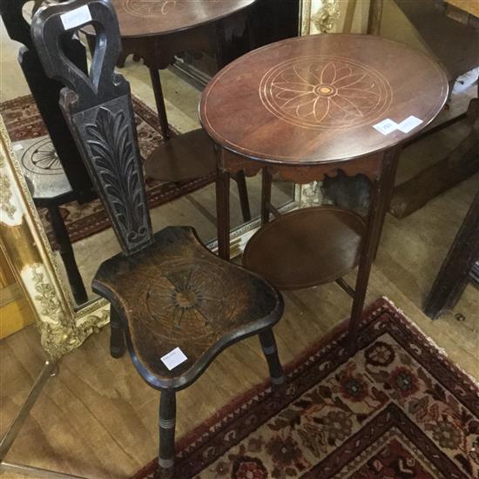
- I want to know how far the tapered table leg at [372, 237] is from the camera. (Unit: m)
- 1.939 metres
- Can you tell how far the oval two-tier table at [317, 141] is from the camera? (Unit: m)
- 1.753 metres
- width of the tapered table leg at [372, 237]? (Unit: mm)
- 34 millimetres
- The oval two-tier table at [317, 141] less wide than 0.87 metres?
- yes
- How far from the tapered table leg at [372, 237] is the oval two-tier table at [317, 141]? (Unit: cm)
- 31.3 centimetres
